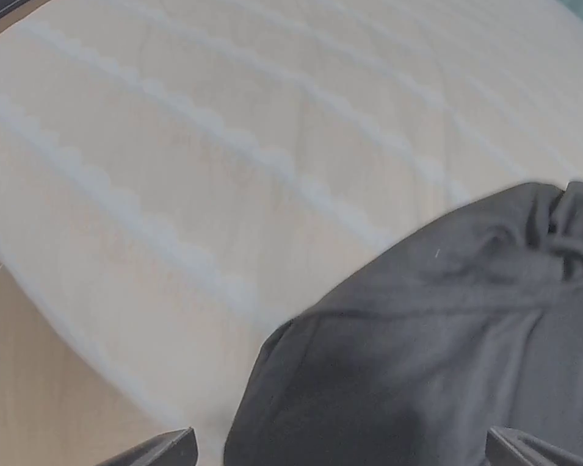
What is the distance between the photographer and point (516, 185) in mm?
222

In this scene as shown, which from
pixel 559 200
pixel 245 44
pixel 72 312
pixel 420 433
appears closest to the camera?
pixel 420 433

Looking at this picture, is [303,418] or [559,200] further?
[559,200]

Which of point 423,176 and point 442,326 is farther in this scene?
point 423,176

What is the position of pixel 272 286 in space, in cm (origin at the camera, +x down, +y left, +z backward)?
(2.8, 1.0, -16.6)

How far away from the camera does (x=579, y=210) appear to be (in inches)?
7.73

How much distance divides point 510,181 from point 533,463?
9.61 inches

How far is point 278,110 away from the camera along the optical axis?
224 millimetres

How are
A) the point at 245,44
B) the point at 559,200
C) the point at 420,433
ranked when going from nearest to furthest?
1. the point at 420,433
2. the point at 559,200
3. the point at 245,44

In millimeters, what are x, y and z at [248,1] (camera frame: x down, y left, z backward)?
(-240, 51, -297)

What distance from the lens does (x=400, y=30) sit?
1.025ft

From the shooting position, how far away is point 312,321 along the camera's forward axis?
6.06 inches

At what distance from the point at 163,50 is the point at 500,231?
0.973 ft

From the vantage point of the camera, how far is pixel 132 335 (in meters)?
0.151

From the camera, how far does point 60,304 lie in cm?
15.4

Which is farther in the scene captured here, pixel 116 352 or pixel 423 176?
pixel 423 176

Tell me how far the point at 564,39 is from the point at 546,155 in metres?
0.524

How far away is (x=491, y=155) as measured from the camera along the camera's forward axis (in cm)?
24.2

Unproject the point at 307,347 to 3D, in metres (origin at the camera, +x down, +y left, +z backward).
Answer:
(0.056, -0.007, -0.148)

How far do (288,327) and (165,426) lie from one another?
0.272ft

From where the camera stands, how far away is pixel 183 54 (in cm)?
24.2

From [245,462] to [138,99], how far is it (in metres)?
0.237

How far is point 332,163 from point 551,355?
20.6cm
